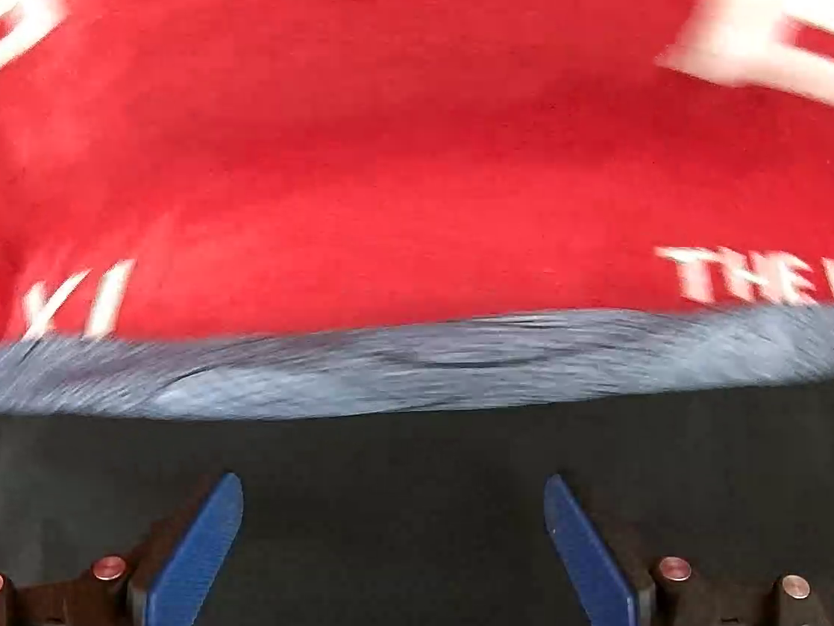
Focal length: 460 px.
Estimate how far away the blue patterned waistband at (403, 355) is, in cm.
16.9
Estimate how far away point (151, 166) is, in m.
0.178
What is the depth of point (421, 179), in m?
0.204
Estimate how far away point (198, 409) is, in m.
0.178
